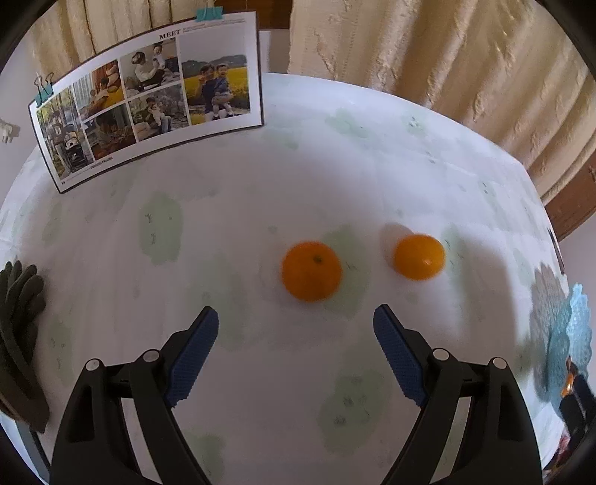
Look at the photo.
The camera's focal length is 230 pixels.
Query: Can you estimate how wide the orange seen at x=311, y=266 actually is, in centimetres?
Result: Approximately 3.9 centimetres.
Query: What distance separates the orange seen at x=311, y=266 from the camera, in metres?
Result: 0.136 metres from the camera.
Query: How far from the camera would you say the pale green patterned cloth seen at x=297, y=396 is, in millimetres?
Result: Its depth is about 127 millimetres.
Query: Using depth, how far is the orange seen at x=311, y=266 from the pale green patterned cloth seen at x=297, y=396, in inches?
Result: 3.4 inches or so.
